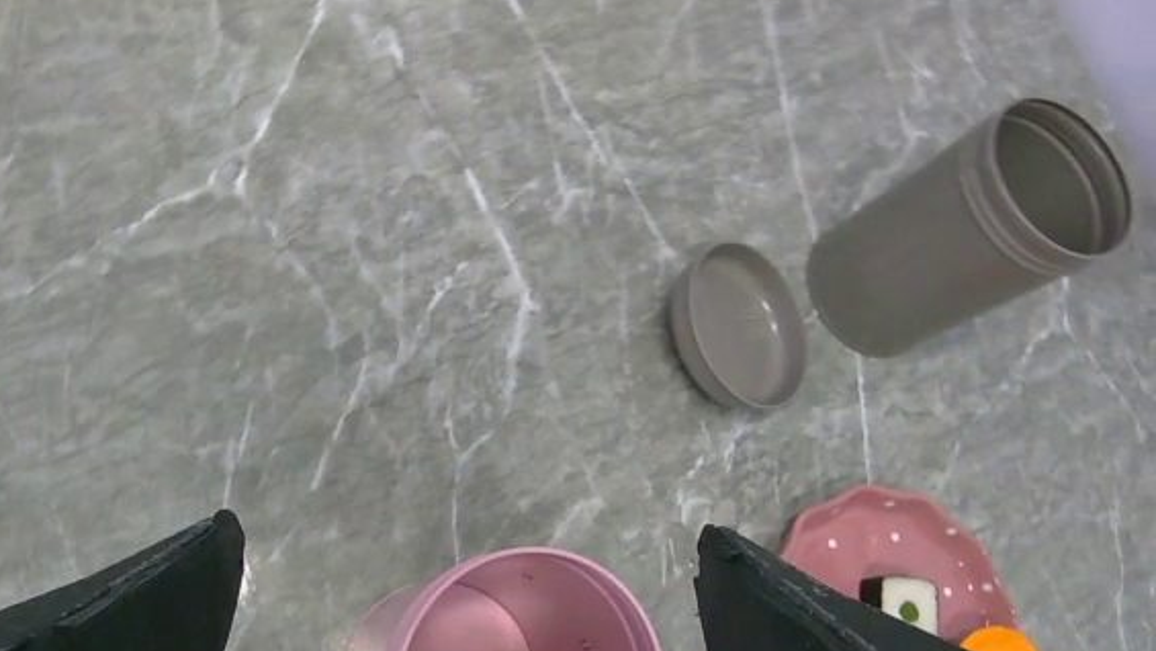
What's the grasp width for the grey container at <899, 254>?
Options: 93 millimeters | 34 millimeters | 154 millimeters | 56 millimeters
93 millimeters
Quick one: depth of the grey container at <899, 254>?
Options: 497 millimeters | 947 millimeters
497 millimeters
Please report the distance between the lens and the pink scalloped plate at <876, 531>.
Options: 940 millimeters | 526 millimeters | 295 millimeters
526 millimeters
